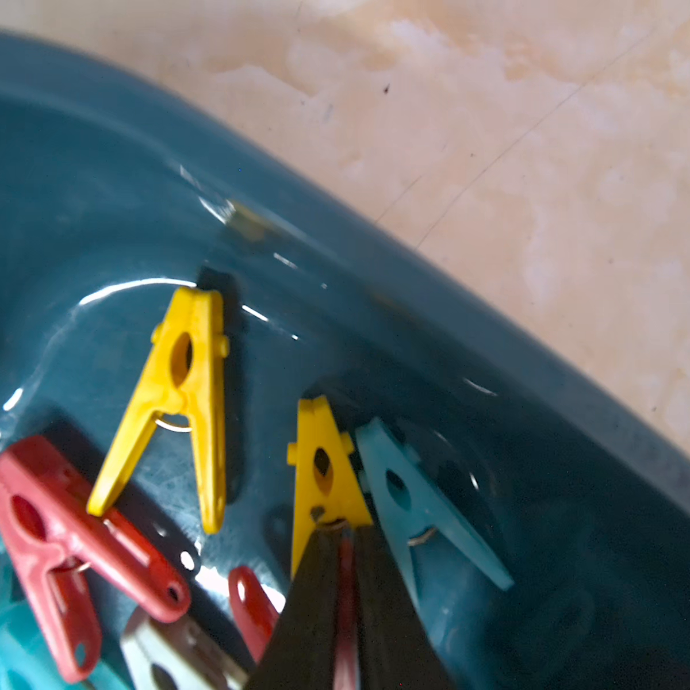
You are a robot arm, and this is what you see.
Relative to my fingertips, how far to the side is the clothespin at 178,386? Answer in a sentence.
I'd say 4.3 centimeters left.

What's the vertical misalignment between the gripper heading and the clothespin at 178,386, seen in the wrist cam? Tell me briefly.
Looks like 3.8 centimeters up.

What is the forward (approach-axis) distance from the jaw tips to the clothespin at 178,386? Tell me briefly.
1.6 centimeters forward.

